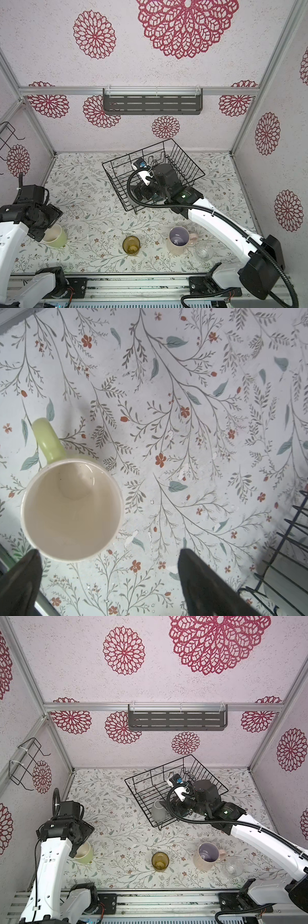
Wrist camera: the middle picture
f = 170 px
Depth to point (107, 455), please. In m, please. 0.234
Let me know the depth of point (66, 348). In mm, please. 194
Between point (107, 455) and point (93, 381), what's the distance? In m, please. 0.093
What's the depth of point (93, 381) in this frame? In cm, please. 21.3
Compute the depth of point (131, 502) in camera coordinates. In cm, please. 25.9
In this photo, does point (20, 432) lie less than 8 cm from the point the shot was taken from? no
